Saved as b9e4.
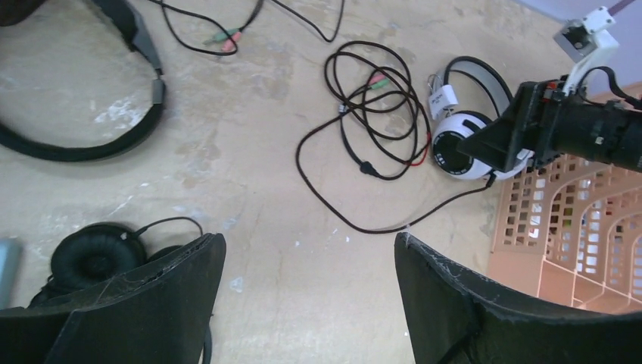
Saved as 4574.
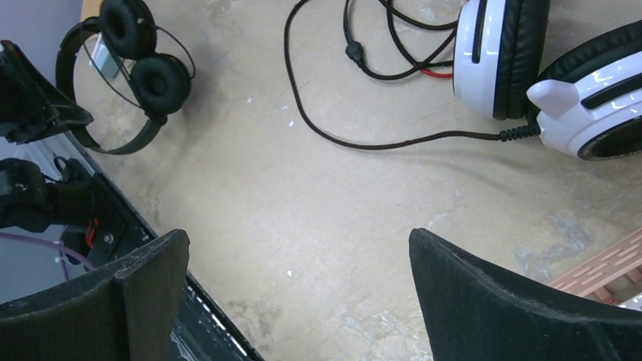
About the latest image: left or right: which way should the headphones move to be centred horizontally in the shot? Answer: left
